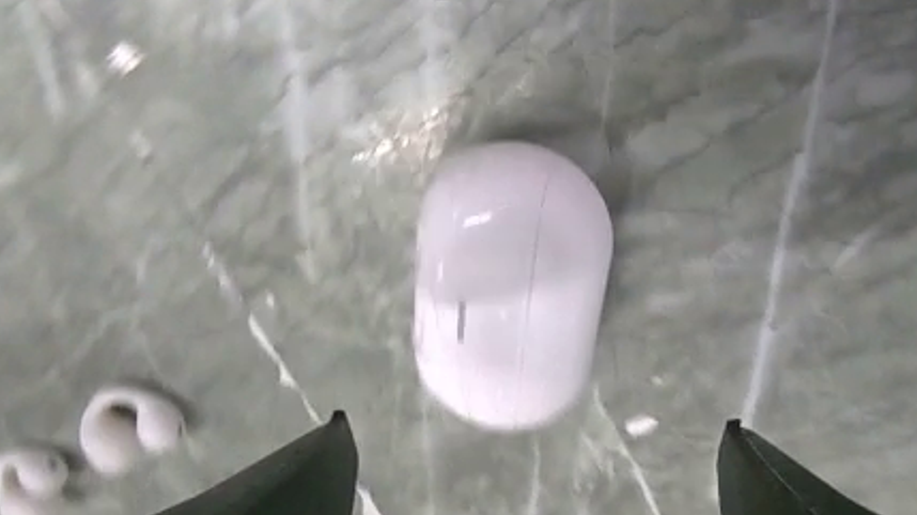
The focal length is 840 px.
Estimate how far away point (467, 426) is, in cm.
22.2
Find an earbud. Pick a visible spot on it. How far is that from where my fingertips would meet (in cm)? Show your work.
Where the fingertips would meet: at (532, 443), depth ≈ 14.9 cm
Earbud: at (131, 424), depth ≈ 22.9 cm
Forward = object depth − fingertip depth = 22.9 − 14.9 = 8.0 cm
Right of the fingertips ≈ -11.3 cm
Down from the fingertips ≈ 0.5 cm
Straight-line distance = √(forward² + right² + down²) = √(8.0² + (-11.3)² + 0.5²) = 13.9 cm
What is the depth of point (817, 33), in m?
0.154
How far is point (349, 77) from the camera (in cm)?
16.9
